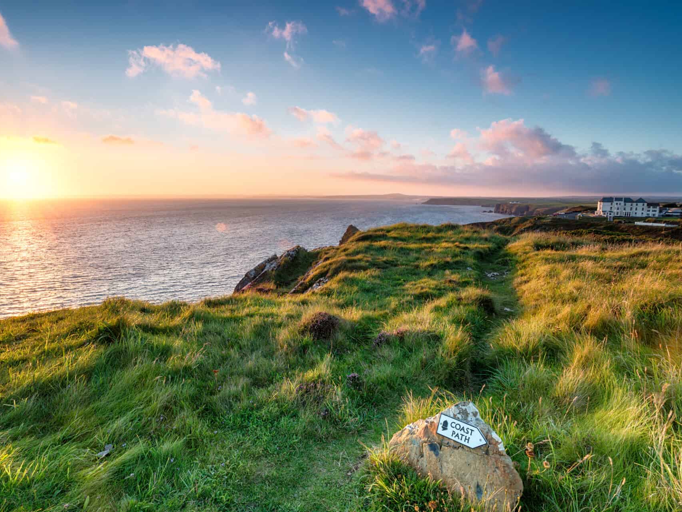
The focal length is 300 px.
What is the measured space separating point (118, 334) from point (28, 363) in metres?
1.55

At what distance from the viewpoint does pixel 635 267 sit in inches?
463

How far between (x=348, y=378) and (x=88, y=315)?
8539 millimetres

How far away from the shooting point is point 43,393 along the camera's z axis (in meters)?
4.39

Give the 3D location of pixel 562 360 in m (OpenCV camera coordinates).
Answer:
(3.96, 1.88, 5.71)

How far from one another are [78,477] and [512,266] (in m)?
18.0

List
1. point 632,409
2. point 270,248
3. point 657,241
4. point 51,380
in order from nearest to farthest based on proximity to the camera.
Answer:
point 632,409 → point 51,380 → point 657,241 → point 270,248

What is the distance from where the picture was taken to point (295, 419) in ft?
14.8

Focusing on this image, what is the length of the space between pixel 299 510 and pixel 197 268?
39.4 metres

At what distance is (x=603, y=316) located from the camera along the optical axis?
6820 millimetres

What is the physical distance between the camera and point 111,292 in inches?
1137

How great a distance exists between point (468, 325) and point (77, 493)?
7.51 m

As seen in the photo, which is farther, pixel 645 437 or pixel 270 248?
pixel 270 248

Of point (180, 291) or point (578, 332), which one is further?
point (180, 291)

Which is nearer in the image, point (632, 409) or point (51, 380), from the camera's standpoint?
point (632, 409)

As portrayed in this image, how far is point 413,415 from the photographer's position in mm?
4073

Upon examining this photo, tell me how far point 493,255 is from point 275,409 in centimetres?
1937

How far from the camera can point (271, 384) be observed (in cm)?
556

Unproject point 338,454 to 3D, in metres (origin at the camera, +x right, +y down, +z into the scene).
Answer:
(-0.05, 2.58, 3.97)

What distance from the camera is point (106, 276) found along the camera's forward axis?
34.9 m

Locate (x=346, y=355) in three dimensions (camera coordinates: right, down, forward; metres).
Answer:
(0.09, 2.21, 6.79)

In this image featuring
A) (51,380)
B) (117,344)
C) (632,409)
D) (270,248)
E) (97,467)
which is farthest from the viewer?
(270,248)

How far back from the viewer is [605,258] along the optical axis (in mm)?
14015
